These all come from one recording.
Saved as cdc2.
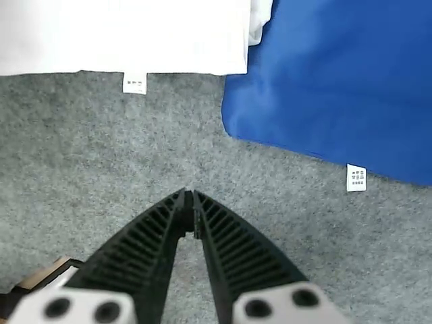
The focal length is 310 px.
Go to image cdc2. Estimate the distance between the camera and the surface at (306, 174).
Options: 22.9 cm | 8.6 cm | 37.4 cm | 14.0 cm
22.9 cm
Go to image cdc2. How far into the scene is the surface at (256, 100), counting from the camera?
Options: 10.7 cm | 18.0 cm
18.0 cm
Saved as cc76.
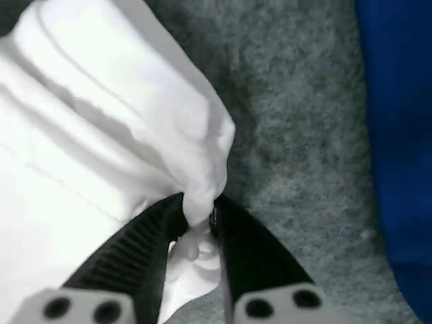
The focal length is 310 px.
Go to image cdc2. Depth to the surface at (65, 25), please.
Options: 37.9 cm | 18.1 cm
18.1 cm
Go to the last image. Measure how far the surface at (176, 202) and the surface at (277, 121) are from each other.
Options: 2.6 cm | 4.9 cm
4.9 cm
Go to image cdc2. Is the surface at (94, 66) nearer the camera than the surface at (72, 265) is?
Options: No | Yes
Yes
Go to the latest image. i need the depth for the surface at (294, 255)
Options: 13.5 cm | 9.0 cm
13.5 cm
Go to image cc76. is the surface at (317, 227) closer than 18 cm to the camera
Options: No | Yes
Yes
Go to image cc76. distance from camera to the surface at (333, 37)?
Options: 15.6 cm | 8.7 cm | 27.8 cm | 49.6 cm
8.7 cm
